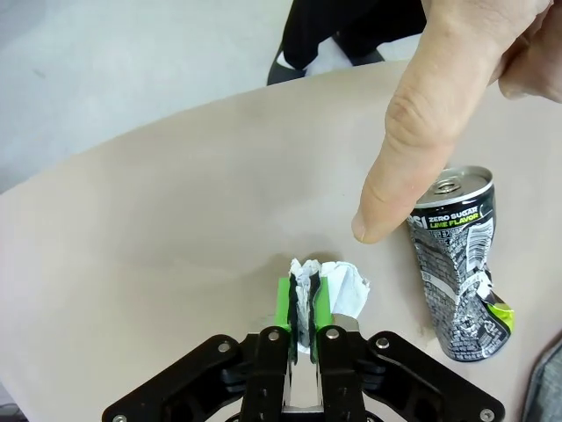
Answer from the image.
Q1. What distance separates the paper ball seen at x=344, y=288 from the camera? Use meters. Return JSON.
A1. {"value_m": 0.156}

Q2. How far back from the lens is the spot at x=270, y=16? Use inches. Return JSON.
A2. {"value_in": 38.3}

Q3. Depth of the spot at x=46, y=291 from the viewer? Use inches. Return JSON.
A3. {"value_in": 6.0}

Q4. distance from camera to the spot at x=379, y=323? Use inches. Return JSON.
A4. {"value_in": 7.3}

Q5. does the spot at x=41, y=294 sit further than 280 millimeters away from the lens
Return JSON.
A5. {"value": false}

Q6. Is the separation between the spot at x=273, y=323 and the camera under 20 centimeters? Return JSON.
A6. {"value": true}

